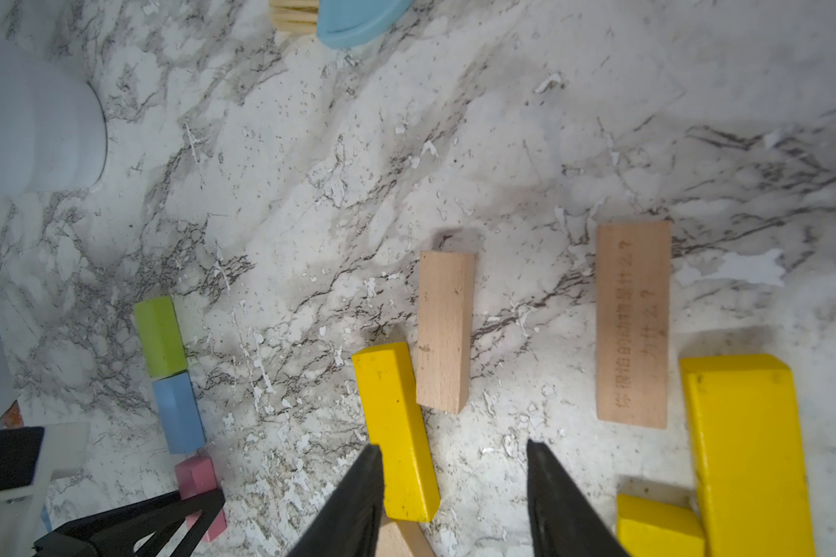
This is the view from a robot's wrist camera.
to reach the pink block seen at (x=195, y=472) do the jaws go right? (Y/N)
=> N
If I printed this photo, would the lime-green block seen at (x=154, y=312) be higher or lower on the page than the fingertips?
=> Higher
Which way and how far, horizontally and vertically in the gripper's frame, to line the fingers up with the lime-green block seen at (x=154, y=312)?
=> Left: 238 millimetres / down: 47 millimetres
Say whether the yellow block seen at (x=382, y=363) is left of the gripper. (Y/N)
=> Y
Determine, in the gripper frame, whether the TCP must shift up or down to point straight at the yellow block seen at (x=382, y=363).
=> Down
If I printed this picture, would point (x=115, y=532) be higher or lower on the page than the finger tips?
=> Lower
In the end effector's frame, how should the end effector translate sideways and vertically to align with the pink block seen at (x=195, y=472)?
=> Left: 203 millimetres / down: 153 millimetres
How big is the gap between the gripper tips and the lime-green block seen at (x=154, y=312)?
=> About 288 millimetres
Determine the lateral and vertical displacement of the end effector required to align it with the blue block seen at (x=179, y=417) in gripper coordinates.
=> Left: 220 millimetres / down: 120 millimetres
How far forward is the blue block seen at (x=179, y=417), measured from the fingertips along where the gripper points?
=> About 123 millimetres
